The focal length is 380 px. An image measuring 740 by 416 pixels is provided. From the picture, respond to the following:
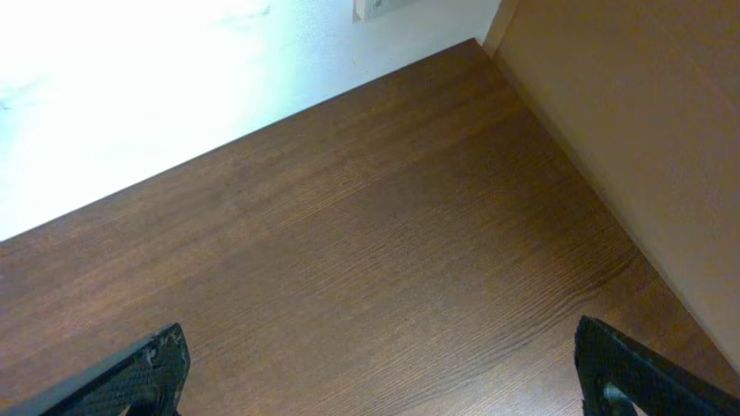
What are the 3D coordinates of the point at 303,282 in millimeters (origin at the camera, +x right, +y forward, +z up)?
(-78, 464, -94)

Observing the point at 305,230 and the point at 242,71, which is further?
the point at 305,230

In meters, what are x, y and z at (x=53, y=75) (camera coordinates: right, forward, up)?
(-0.259, 0.307, 0.108)

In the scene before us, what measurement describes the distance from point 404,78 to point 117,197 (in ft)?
1.429

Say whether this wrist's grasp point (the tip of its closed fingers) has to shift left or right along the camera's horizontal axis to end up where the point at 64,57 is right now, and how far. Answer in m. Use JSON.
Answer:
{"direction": "left", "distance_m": 0.243}

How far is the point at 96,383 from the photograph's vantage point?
65 millimetres

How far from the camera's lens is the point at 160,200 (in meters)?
0.487

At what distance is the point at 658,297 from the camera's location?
49.0 cm

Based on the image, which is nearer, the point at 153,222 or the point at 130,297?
the point at 130,297

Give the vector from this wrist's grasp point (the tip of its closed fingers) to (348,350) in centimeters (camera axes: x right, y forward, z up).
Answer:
(-2.1, 34.6, -13.5)

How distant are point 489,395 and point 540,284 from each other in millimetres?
153

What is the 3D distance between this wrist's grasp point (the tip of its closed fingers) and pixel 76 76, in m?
0.365

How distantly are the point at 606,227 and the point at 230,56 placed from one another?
0.526 meters

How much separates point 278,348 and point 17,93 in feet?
1.123

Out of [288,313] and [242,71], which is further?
[288,313]

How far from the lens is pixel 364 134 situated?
0.541 m

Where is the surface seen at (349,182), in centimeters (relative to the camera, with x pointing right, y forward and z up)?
(-2.3, 51.4, 3.4)

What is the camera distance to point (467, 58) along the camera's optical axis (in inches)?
23.67

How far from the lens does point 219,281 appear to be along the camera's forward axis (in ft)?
1.501

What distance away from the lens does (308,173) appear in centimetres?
51.4

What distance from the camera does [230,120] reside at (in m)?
0.480

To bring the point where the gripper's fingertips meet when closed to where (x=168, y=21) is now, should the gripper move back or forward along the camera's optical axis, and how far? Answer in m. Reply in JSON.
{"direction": "forward", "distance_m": 0.222}

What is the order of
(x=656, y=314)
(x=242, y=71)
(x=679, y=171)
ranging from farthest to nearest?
(x=656, y=314), (x=679, y=171), (x=242, y=71)

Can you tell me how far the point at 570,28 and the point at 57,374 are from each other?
2.473 ft

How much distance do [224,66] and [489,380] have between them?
463 millimetres

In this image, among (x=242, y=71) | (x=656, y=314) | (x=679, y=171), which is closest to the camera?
(x=242, y=71)

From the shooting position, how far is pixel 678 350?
46.9cm
